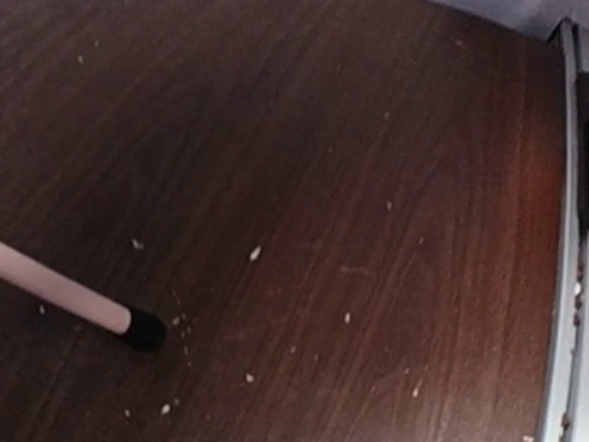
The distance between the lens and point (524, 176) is 39.4 cm.
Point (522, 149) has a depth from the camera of 41.3 cm.
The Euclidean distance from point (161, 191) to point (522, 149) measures 26.9 cm.
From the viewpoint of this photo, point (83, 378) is 26.5 cm away.
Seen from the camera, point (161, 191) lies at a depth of 34.6 cm.
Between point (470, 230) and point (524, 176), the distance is 7.8 cm.
